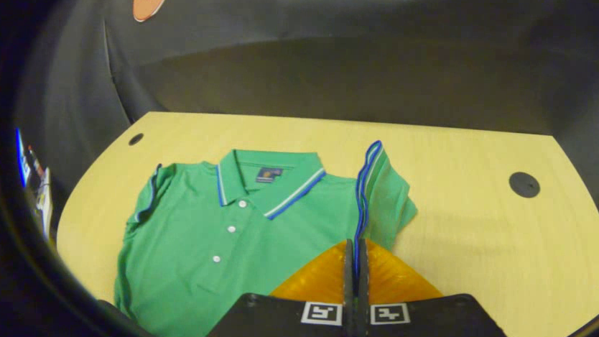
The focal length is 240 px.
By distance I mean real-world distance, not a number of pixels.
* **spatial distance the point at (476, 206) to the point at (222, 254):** 31.0cm
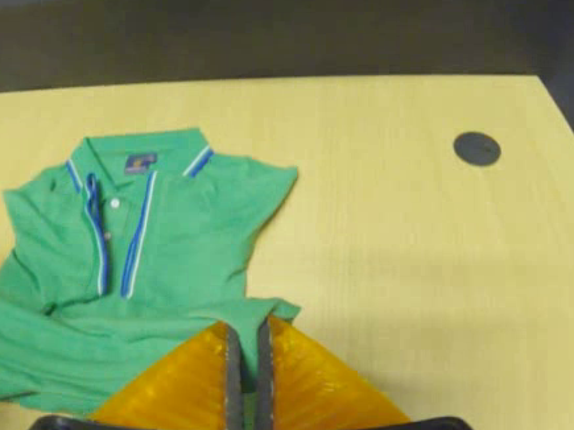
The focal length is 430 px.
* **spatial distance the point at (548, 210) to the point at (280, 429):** 39.8cm
